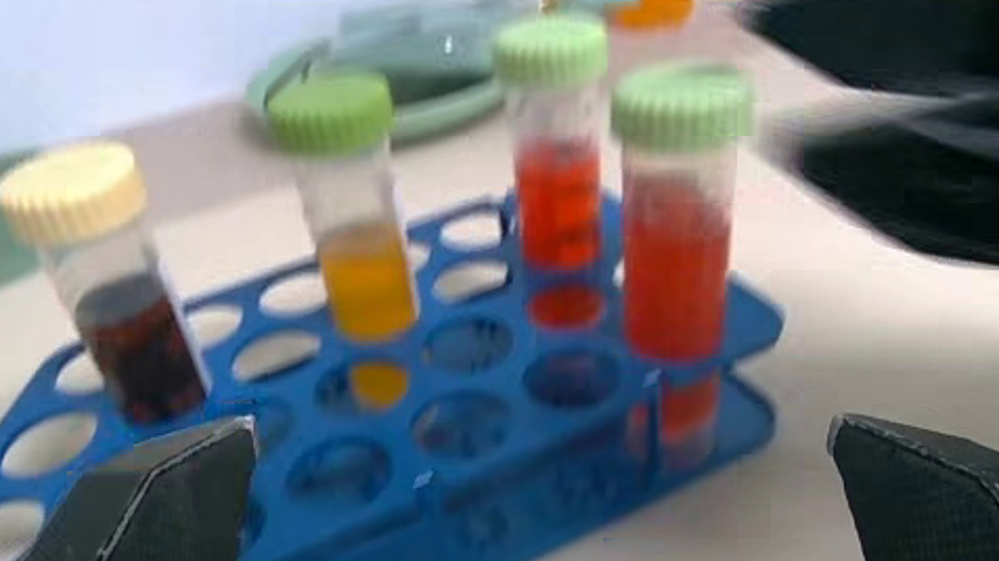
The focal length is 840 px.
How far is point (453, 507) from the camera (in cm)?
25.3
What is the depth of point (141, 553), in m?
0.07
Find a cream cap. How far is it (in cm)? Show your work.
Position in the image: (80, 191)
Endpoints: (4, 216), (139, 171)
Apparent span = sqrt((139 - 4)^2 + (216 - 171)^2) = 142 px
True span: about 3.3 cm
Distance = focal length * true span / apparent span = 840 * 3.3 / 142 = 19.5 cm
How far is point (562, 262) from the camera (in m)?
0.28
